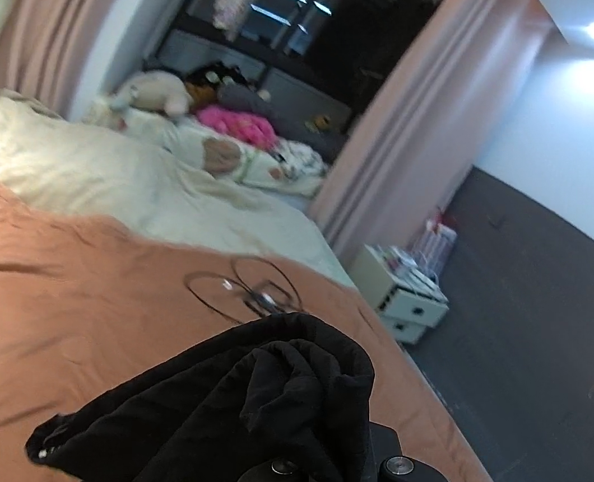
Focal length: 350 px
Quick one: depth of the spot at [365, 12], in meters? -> 2.015
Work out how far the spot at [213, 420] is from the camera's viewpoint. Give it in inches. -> 4.1
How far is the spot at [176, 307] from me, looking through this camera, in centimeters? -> 62.6
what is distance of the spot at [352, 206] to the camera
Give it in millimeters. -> 1615
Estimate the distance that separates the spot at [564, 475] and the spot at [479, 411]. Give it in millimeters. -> 525
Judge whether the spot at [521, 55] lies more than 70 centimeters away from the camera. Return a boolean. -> True
